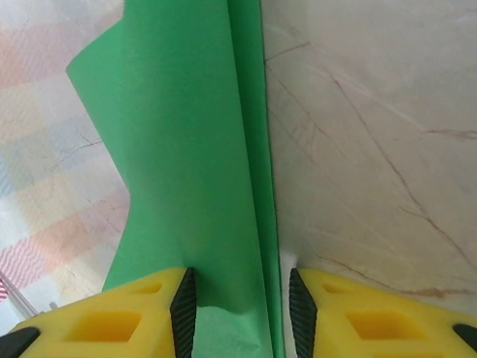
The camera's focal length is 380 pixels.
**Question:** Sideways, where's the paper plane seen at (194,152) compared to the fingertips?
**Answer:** 10 mm left

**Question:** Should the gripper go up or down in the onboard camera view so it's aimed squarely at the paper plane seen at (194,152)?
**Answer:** Up

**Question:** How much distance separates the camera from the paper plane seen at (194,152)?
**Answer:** 78 mm

